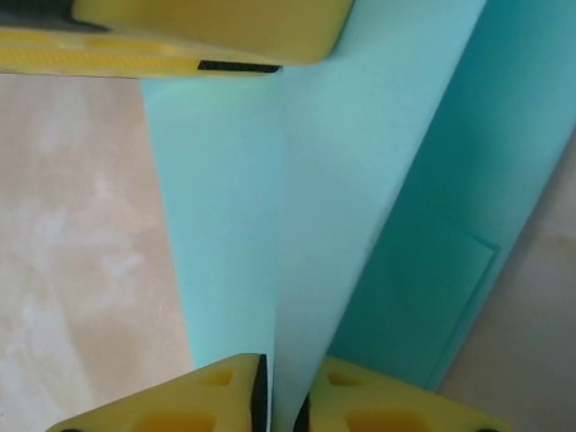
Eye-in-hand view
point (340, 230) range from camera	3 inches.
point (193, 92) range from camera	4 inches.
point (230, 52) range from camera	2 inches.
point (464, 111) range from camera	3 inches.
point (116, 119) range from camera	5 inches.
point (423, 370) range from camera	3 inches.
